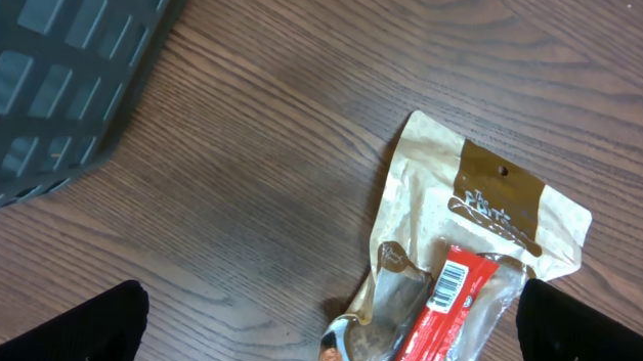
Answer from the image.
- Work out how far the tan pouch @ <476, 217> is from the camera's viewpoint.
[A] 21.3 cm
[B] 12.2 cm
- A
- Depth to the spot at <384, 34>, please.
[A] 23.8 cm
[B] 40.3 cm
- A
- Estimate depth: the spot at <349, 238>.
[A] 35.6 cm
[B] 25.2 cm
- B
